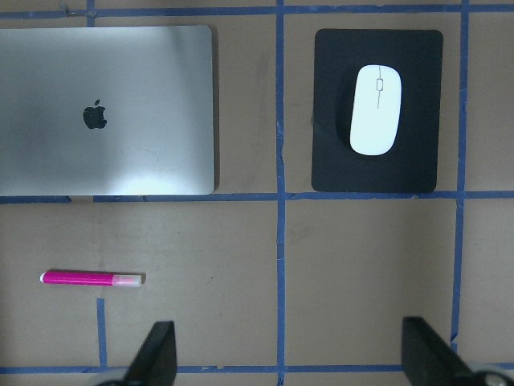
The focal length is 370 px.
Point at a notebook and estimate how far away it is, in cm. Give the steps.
Position in the image: (104, 48)
Edge pixels: (106, 27), (109, 195)
Size in pixels = √((109 - 106)² + (195 - 27)²) = 168 px
True size ≈ 21.5 cm
Distance from the camera = focal length × true size / size in pixels = 370 × 21.5 / 168 = 47.4 cm
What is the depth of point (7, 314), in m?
0.52
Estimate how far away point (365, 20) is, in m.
0.48
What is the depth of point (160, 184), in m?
0.49
